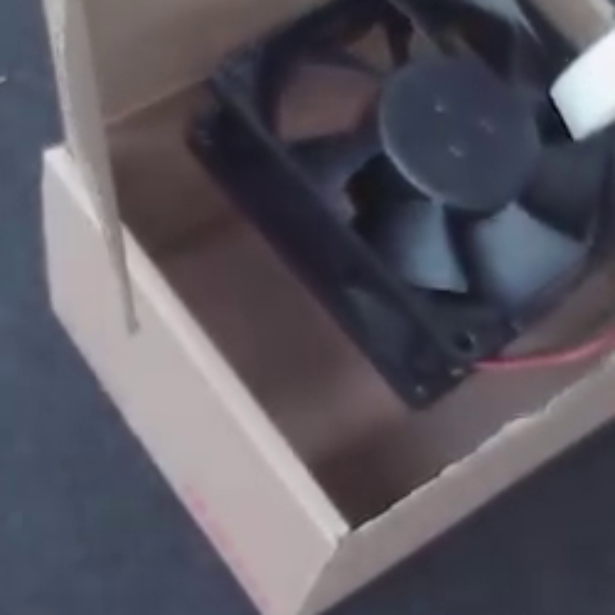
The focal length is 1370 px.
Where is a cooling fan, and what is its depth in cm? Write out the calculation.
Location: (387, 134)
Edges: (310, 13), (556, 302)
Size in the image = √((556 - 310)² + (302 - 13)²) = 380 px
Real size ≈ 9.7 cm
Depth = focal length × real size / size in the image = 1370 × 9.7 / 380 = 35.0 cm
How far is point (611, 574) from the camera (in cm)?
39.8
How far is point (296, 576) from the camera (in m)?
0.341
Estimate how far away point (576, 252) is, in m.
0.324
